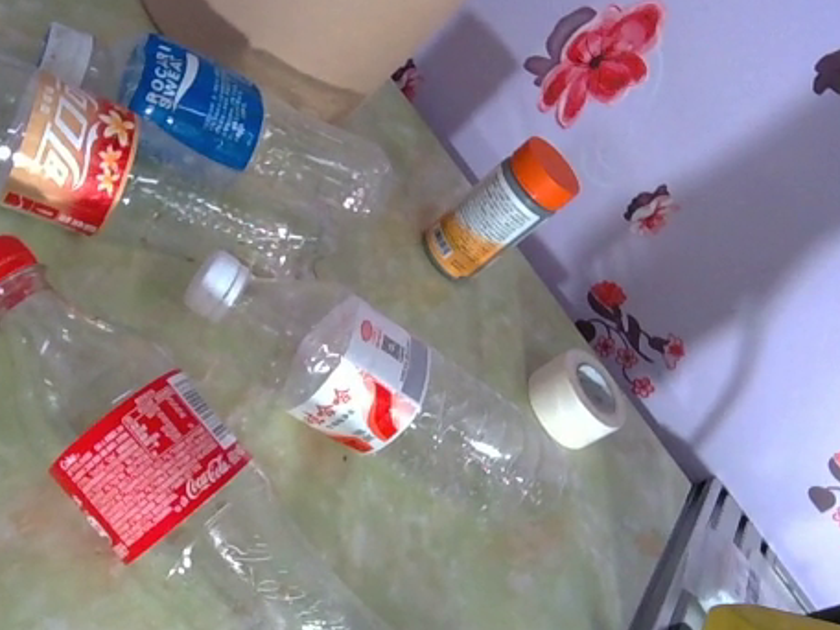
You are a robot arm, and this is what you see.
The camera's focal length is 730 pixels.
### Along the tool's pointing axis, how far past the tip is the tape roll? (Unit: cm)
36.6 centimetres

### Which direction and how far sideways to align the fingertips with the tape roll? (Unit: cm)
right: 16.8 centimetres

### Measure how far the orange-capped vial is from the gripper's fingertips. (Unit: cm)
44.2 centimetres

